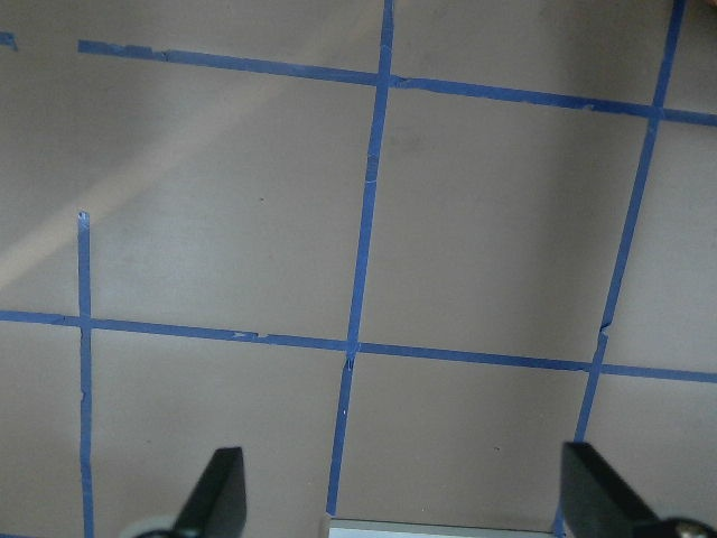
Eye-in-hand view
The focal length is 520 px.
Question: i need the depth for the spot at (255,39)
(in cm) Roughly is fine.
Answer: 42 cm

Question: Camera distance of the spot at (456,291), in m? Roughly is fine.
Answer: 0.48 m

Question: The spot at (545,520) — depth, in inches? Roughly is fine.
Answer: 22 in

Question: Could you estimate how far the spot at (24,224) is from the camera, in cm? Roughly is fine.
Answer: 46 cm

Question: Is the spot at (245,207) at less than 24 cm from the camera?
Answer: No

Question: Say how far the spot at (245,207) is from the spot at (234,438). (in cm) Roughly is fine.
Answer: 23 cm

